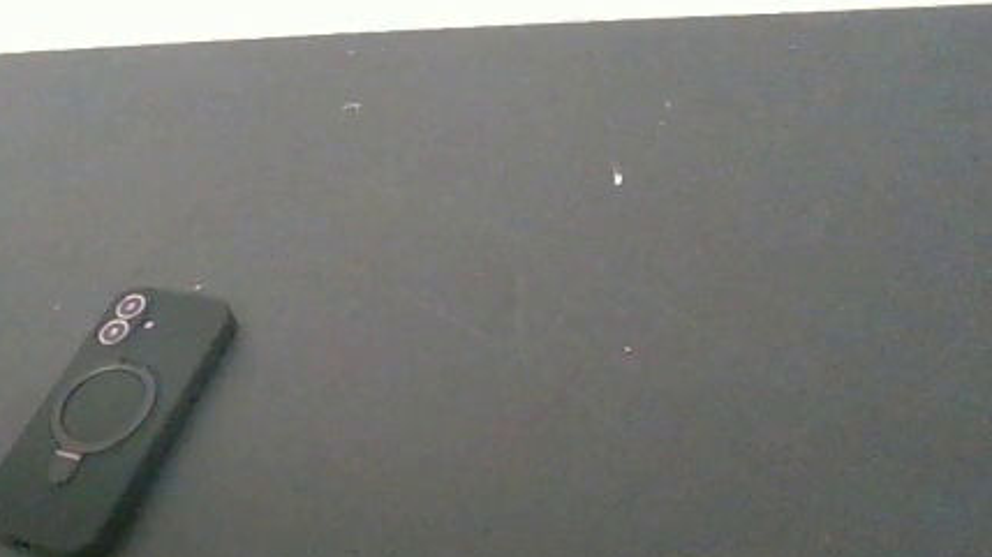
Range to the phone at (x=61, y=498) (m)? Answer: 0.412 meters, roughly.
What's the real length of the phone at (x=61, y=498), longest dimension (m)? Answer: Roughly 0.150 meters.
